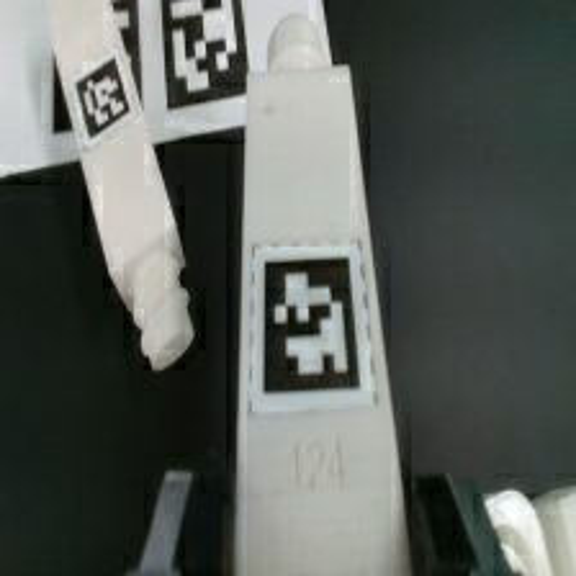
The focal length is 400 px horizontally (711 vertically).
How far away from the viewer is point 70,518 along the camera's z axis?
18.3 cm

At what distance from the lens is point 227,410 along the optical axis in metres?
0.199

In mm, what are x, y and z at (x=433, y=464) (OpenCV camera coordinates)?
(70, 50, 202)

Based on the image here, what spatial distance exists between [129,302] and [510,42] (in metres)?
0.246

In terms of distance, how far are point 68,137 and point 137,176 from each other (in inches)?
2.33

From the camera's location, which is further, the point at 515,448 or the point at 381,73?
the point at 381,73

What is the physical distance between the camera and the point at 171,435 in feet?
0.637

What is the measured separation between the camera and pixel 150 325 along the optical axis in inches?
7.31

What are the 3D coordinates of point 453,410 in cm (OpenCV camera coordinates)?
(8.3, 3.7, 20.9)

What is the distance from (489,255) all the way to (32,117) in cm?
25.6

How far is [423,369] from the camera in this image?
8.35 inches

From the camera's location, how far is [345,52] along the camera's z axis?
0.818ft

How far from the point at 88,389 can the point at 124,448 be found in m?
0.024

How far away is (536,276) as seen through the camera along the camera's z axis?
0.229 meters

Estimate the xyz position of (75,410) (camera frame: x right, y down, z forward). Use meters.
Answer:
(-0.102, 0.034, 0.193)

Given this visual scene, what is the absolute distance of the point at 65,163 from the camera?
218 mm

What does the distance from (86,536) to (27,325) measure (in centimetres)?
6.6

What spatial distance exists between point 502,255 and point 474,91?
62 millimetres

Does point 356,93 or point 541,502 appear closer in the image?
point 541,502

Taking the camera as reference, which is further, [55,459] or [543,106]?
[543,106]

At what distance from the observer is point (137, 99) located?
198 mm
